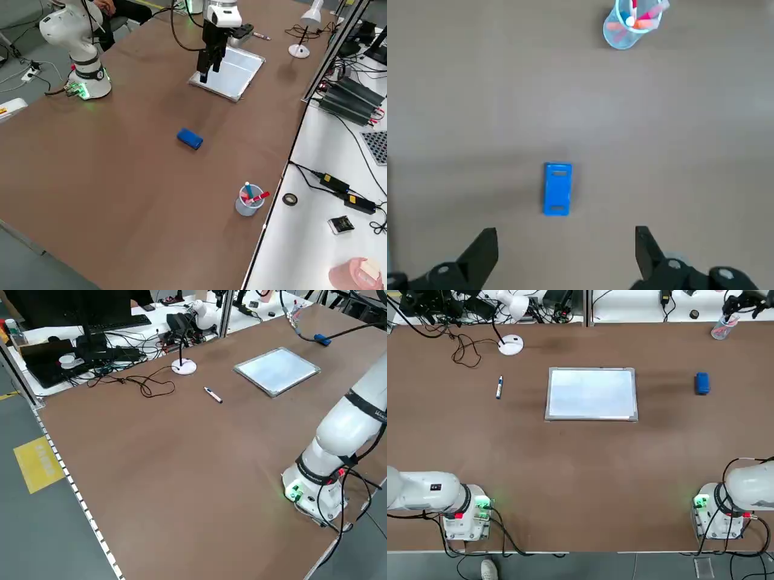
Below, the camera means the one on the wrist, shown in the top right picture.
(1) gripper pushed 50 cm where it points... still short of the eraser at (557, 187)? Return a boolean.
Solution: False
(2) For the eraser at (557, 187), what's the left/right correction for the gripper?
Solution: Left by 4.0 cm.
